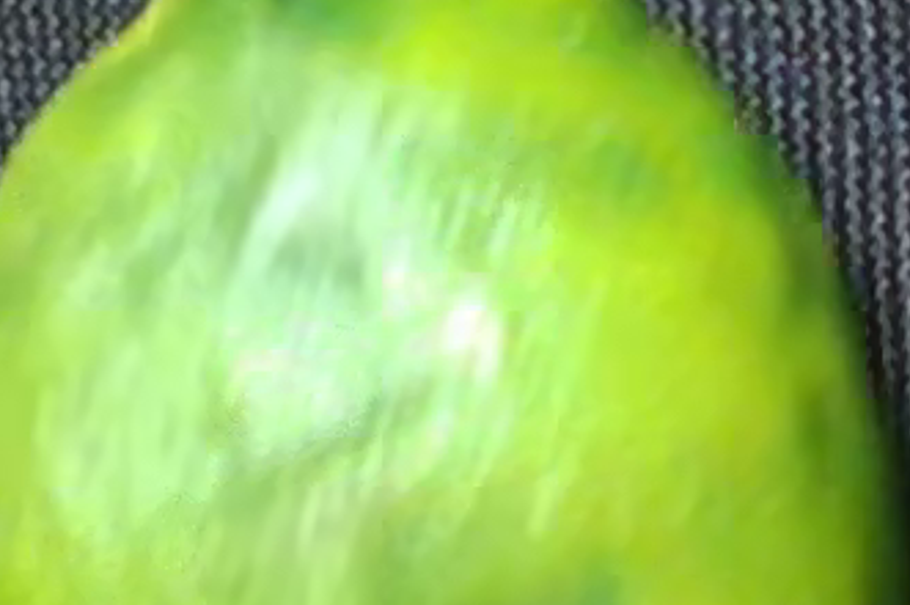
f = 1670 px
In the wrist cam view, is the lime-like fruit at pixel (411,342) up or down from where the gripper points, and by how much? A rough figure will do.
3 centimeters up
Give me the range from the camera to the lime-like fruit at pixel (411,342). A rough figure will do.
9 centimeters
